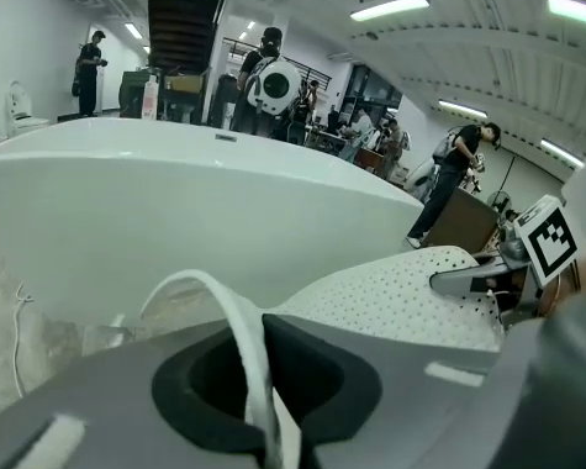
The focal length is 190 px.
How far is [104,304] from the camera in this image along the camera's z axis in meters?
0.392

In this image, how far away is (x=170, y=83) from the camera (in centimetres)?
194.6

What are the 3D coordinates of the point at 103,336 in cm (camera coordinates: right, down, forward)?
(-62.9, 36.8, 39.3)

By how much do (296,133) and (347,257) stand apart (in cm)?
259.3

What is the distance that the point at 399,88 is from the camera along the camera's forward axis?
402.4cm

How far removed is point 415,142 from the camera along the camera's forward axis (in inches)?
221.87

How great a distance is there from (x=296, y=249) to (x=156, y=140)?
0.843 metres

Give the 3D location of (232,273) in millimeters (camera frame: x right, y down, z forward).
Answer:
(-174, 116, 517)

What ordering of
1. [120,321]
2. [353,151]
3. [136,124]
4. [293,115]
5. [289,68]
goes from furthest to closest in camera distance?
1. [353,151]
2. [293,115]
3. [289,68]
4. [136,124]
5. [120,321]

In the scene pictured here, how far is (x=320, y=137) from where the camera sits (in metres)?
4.084

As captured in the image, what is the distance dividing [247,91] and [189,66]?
12.385 feet

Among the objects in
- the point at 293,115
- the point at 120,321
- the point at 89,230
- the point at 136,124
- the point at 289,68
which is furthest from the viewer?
the point at 293,115

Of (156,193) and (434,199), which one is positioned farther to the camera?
(434,199)

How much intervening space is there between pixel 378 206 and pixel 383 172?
4.721 meters

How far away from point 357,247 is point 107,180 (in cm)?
74.5

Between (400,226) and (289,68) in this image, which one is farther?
(289,68)

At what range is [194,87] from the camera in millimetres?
2168

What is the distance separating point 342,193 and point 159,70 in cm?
464.6

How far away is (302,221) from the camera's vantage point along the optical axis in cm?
50.0

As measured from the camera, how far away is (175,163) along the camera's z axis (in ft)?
0.930

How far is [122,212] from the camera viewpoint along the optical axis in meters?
0.286

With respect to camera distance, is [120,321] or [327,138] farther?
[327,138]

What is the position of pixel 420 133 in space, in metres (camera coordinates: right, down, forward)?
(4.463, -3.336, 5.409)
